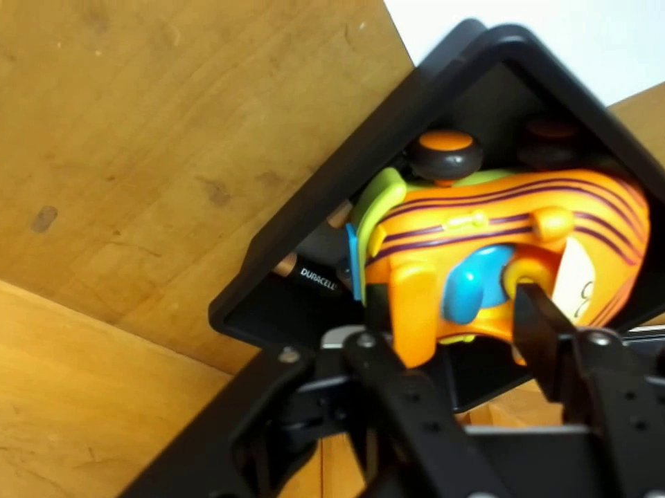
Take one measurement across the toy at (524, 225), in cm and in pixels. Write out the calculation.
Real size ≈ 10.9 cm
Endpoints: (351, 264), (645, 199)
Apparent size = √((645 − 351)² + (264 − 199)²) = 301 px
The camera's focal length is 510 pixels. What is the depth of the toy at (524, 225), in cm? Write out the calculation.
Depth = focal length × real size ÷ apparent size = 510 × 10.9 ÷ 301 = 18.5 cm
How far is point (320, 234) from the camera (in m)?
0.249
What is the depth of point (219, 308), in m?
0.214
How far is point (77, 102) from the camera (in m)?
0.194
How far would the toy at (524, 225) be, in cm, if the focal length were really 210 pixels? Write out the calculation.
Depth = focal length × real size ÷ apparent size = 210 × 10.9 ÷ 301 = 7.6 cm
